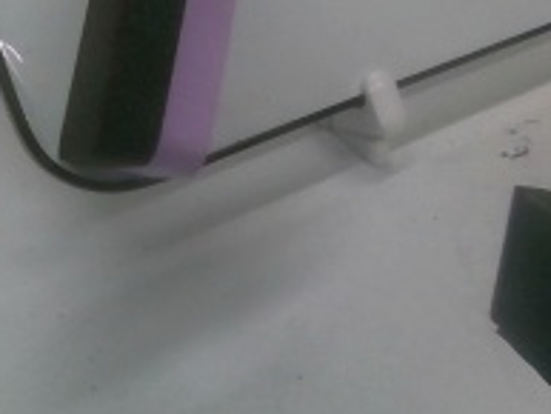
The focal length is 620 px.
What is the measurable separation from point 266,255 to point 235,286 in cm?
1.7

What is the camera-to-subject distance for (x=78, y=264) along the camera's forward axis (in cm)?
19.8

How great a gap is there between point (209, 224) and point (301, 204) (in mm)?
34

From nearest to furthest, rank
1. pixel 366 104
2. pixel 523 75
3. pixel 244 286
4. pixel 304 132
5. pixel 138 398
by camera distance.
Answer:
pixel 138 398 < pixel 244 286 < pixel 366 104 < pixel 304 132 < pixel 523 75

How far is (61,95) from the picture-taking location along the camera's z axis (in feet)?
0.577

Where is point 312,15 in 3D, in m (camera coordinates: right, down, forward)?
(0.012, -0.066, 0.217)

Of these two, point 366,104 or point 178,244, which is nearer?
point 178,244

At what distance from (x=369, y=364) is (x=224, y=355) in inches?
1.64

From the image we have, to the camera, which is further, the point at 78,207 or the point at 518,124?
the point at 518,124

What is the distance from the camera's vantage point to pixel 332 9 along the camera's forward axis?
0.725 feet

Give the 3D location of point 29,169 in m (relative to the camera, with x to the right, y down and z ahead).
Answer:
(-0.094, -0.014, 0.225)

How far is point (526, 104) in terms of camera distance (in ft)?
0.926

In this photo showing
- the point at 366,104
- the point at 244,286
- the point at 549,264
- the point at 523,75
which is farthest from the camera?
the point at 523,75

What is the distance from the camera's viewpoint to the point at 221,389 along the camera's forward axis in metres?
0.176

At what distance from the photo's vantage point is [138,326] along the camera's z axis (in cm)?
18.6

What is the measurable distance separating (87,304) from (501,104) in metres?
0.192

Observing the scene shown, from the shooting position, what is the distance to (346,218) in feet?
0.741

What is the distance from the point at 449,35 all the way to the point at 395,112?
0.042 metres

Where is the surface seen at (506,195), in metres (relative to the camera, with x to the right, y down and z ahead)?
(0.081, -0.005, 0.243)

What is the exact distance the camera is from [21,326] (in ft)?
0.588

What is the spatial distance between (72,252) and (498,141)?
0.171m

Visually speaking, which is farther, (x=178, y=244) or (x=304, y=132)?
(x=304, y=132)

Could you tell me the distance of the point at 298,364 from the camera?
0.185 m
